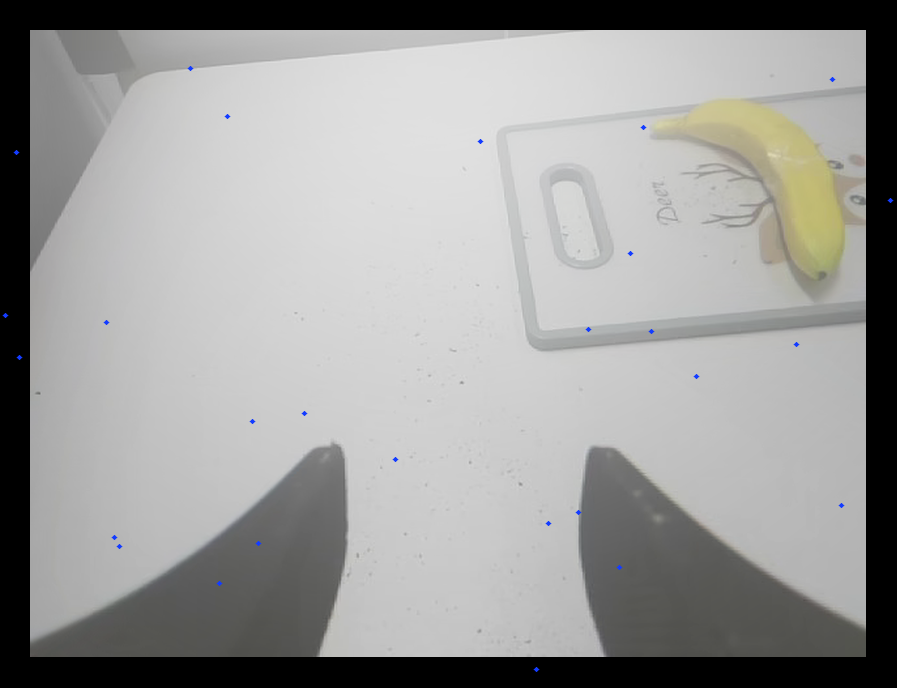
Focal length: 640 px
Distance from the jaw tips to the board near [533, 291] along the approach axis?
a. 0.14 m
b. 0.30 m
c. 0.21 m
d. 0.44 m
b. 0.30 m
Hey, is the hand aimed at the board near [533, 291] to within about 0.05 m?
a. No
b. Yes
a. No
